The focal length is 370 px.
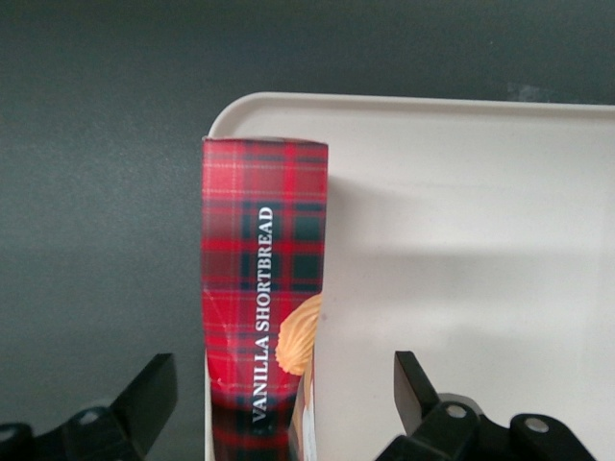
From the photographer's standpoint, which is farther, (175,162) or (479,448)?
(175,162)

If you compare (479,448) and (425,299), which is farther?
(425,299)

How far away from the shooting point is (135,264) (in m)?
0.219

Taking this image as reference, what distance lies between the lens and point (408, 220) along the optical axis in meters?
0.225

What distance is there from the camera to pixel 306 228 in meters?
0.119

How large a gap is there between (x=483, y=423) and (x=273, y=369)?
0.206ft

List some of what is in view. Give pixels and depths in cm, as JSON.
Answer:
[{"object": "slim dark-red tartan cookie box", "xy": [264, 287], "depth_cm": 11.8}]

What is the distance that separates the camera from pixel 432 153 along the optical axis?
0.224m

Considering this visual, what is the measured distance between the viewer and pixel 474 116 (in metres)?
0.224

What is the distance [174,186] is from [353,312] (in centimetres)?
13.0

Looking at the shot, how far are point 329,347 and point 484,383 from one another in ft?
0.334

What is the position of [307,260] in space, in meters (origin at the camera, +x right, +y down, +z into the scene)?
(-0.001, 0.008, 0.119)

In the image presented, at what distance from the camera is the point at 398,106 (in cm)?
21.9

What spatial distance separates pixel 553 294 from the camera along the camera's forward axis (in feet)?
0.766

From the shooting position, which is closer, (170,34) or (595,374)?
(170,34)

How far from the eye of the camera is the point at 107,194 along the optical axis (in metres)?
0.216

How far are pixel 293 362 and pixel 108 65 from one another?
0.200m

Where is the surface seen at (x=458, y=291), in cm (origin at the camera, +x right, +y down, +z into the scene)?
(9.2, 3.5, 22.9)
